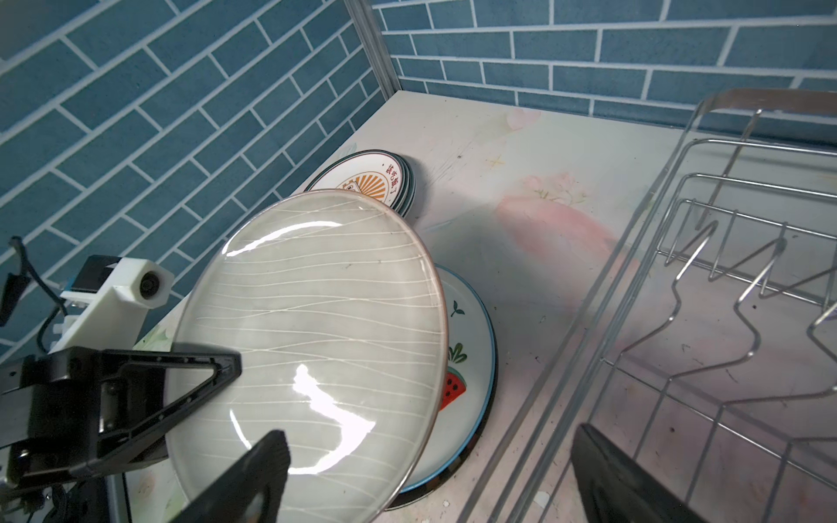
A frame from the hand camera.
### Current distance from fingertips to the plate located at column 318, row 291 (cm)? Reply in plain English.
The fingertips are 13.4cm from the plate located at column 318, row 291.

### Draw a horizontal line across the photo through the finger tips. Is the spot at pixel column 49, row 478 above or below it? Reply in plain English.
The spot at pixel column 49, row 478 appears below the finger tips in the photo.

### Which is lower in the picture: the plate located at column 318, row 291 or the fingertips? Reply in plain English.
The fingertips are lower in the picture.

